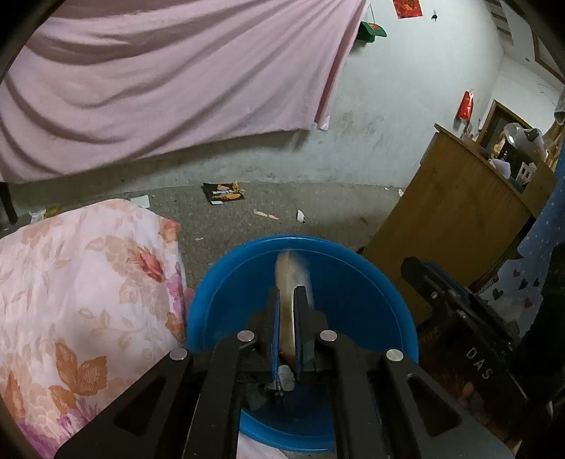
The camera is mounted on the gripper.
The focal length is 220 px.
Estimate how far from the lens the wooden cabinet near (451, 215) is.
51.3cm
What's the distance to the blue plastic basin near (353, 282) from the camera position?
30.2cm
Determine whether the black snack packet near (223, 193) is located at a distance greater than 60cm from the camera.
yep
Where along the depth axis is the surface at (192, 247), counting from the camera?
79.1cm
Compared with the surface at (281, 91), is the surface at (456, 176) closer to the camera?
yep
What's farther from the viewpoint: the surface at (251, 114) or the surface at (160, 71)?
the surface at (251, 114)
please estimate depth for the surface at (417, 93)
118.3cm
What is the Euclidean distance between the blue plastic basin near (353, 282) and the black snack packet near (223, 193)?
92.8cm
